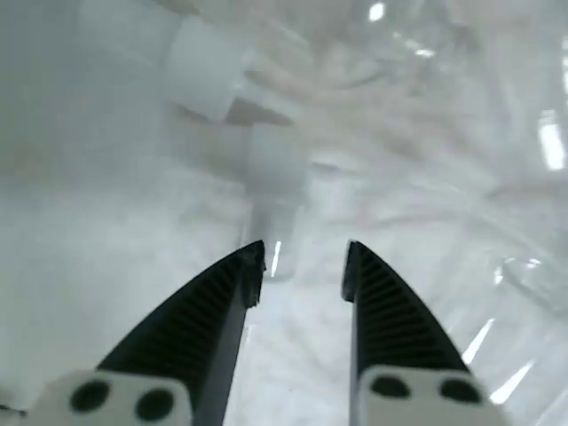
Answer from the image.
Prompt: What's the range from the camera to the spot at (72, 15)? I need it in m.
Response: 0.113 m

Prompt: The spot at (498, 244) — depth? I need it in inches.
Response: 5.8 in

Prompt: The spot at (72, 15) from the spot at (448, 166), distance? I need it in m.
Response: 0.125 m

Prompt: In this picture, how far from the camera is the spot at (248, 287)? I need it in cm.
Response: 12.2 cm

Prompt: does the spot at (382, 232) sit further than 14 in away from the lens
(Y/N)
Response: N

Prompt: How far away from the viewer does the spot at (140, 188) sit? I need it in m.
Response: 0.134 m

